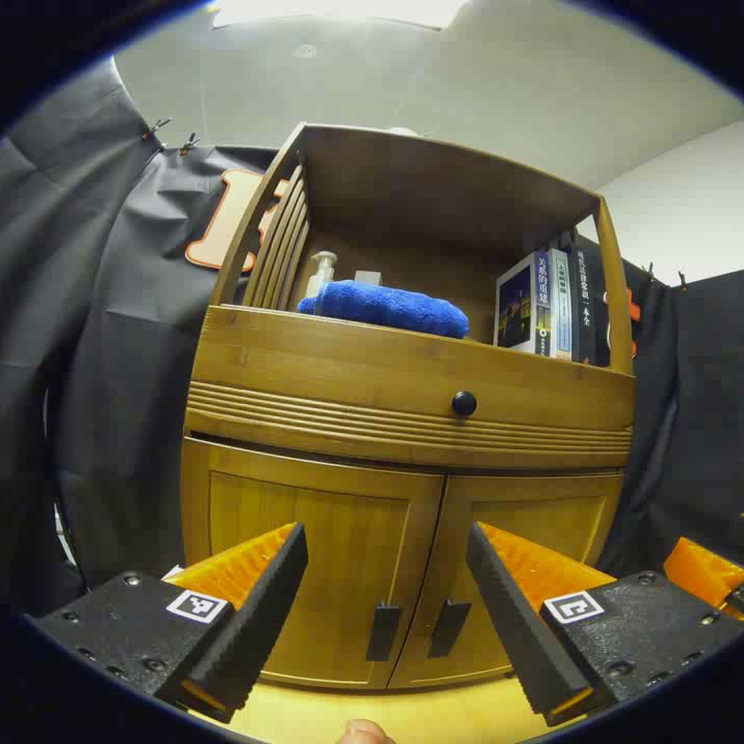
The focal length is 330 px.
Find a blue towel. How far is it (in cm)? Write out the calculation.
Pixel: (386, 308)
Edge pixels: (318, 295), (468, 320)
Apparent size = √((468 − 318)² + (320 − 295)²) = 152 px
Real size ≈ 17.1 cm
Distance = focal length × real size / apparent size = 330 × 17.1 / 152 = 37.1 cm
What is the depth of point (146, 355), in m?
0.52
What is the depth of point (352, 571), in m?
0.29
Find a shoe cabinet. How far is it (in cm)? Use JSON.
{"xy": [406, 412], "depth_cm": 30.6}
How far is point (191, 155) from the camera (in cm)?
60.3
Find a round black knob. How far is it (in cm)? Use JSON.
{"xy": [465, 403], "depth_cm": 30.7}
